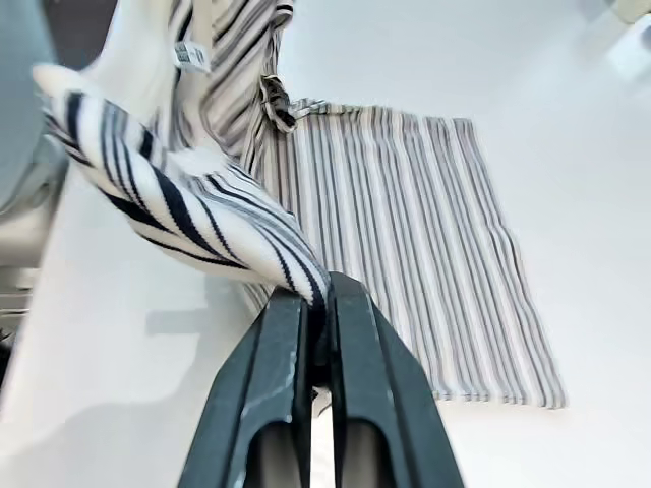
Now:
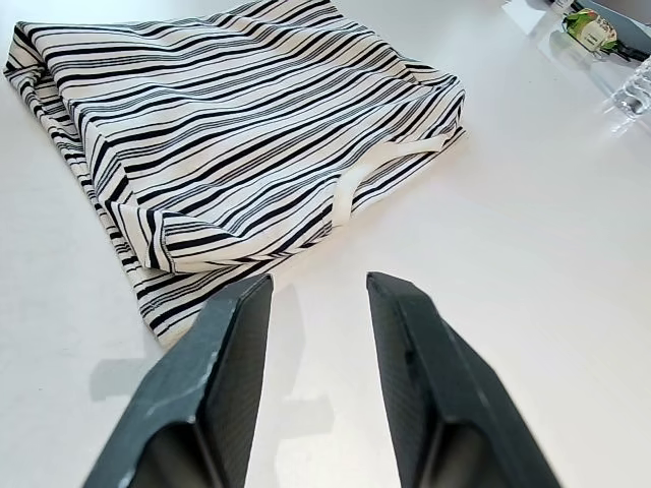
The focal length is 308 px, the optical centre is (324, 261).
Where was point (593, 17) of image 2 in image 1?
out of view
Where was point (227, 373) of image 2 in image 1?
on the gripper
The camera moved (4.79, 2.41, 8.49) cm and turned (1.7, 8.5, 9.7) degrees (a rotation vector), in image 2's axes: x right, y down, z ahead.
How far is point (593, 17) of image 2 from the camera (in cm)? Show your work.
Same point in image 1: out of view, so can't triangulate
Estimated depth ≈ 54.5 cm
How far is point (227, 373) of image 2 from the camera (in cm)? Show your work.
Same point in image 1: it moves with the camera, so can't triangulate
Estimated depth ≈ 6.2 cm
